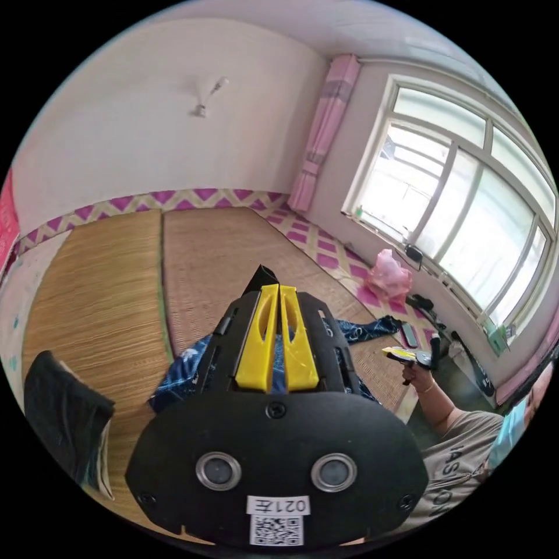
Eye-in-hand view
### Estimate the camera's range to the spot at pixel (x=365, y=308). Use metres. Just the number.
0.855

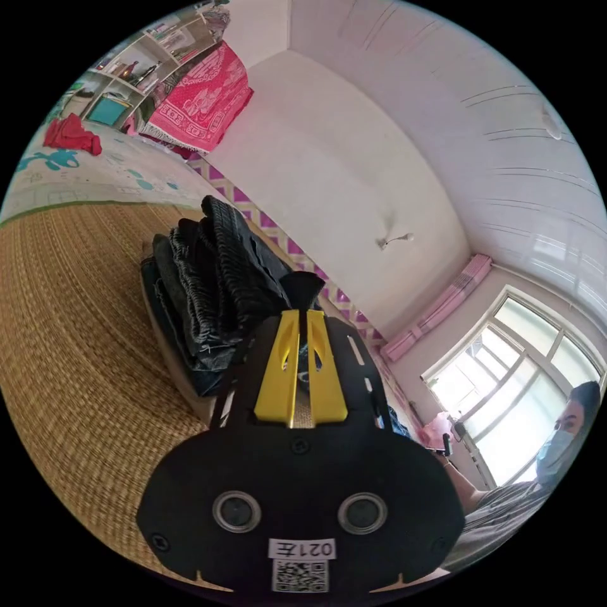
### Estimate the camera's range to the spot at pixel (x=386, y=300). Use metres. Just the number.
2.203

